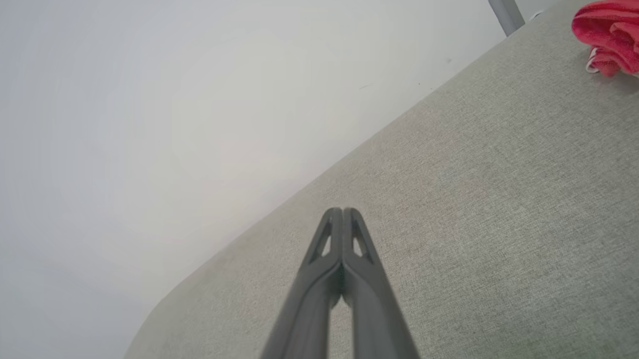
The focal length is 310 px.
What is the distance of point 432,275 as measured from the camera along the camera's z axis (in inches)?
8.53

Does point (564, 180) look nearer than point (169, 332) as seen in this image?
Yes

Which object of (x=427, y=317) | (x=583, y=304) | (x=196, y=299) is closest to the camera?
(x=583, y=304)

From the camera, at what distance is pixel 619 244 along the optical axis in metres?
0.147

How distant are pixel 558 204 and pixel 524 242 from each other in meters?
0.032

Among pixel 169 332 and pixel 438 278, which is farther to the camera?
pixel 169 332

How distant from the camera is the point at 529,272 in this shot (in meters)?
0.171

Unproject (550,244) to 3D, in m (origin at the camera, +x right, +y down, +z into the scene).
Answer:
(0.137, 0.039, 0.172)

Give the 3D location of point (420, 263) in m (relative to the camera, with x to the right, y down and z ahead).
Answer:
(0.077, 0.064, 0.229)

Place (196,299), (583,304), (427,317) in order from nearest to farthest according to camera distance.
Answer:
(583,304) → (427,317) → (196,299)

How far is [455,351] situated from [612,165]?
14.7 centimetres

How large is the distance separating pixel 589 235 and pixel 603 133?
0.253 ft

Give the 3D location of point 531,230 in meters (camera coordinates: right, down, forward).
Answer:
(0.133, 0.033, 0.184)

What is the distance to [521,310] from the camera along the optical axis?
164 millimetres

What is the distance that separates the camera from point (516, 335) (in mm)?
159

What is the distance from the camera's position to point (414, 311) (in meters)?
0.210

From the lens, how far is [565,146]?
0.201 m

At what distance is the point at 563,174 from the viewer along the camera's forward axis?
190 mm

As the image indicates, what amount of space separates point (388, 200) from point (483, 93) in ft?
0.505

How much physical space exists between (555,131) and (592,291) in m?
0.121

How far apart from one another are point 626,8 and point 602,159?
0.094 metres

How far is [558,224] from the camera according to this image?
0.574 ft

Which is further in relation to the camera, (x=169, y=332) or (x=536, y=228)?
(x=169, y=332)
